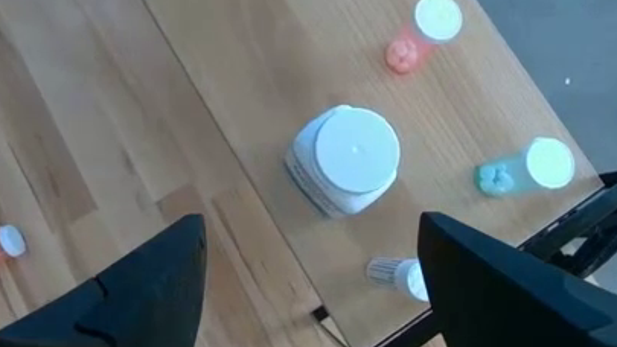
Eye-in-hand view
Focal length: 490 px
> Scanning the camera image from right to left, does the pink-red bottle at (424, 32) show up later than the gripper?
No
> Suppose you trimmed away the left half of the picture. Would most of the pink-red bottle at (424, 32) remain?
Yes
